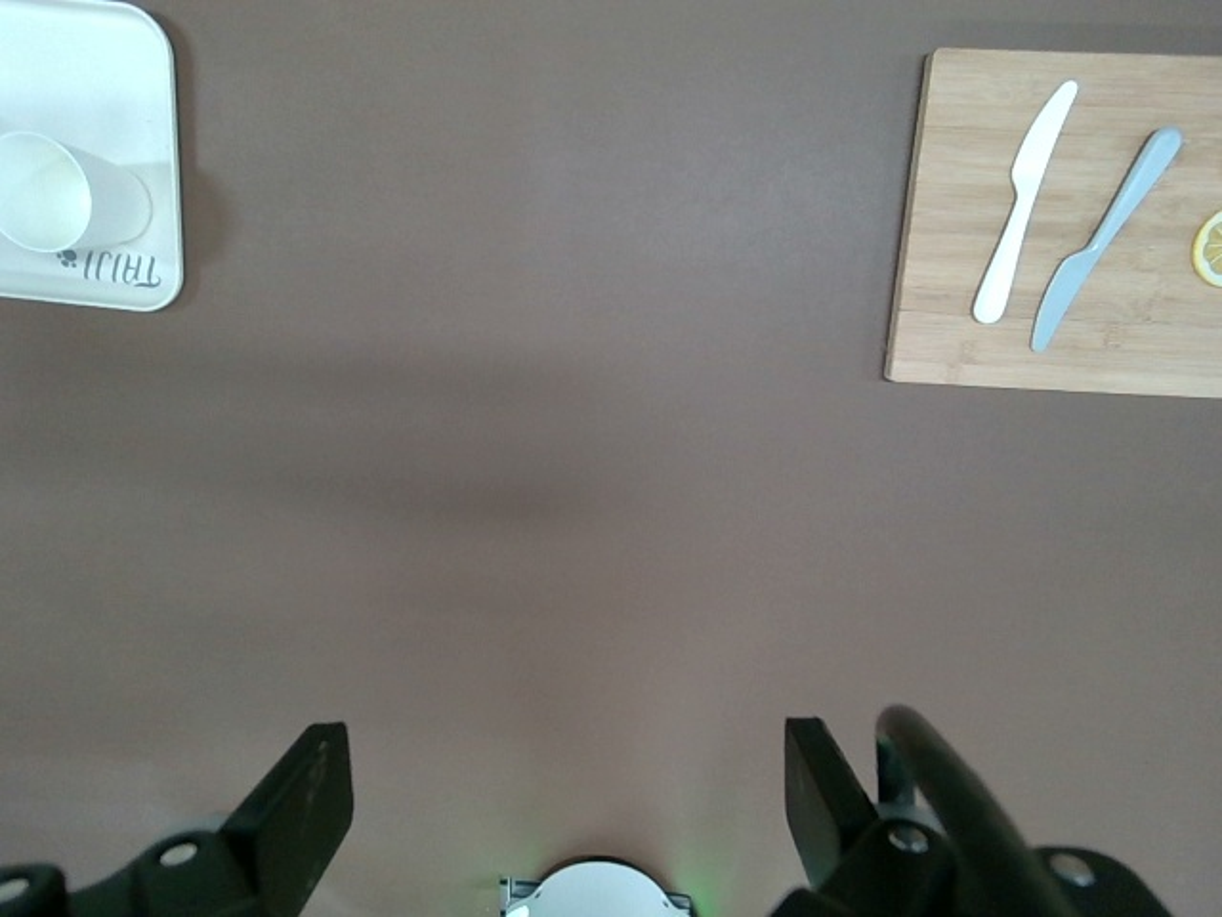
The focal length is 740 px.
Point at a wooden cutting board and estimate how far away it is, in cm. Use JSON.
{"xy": [1138, 333], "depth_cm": 56.4}
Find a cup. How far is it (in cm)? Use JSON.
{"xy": [65, 199], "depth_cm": 53.3}
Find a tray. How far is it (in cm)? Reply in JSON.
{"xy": [86, 81], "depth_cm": 54.9}
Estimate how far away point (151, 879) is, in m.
0.098
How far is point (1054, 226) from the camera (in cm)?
54.5
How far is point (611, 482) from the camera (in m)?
0.620
